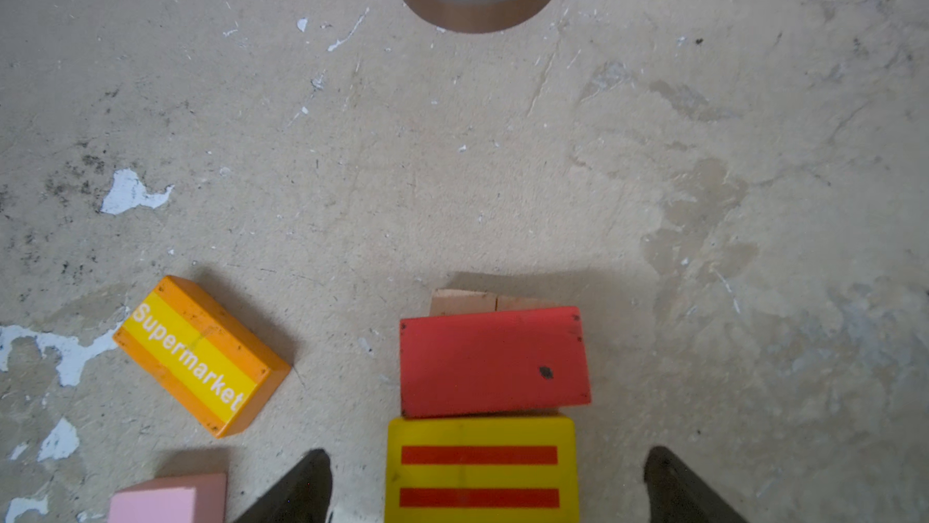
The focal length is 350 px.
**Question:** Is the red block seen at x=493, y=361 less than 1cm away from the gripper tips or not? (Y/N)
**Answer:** N

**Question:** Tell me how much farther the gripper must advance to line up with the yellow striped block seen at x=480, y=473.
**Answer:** That'd be 8mm.

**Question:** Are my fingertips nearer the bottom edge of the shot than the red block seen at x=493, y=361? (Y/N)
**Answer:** Y.

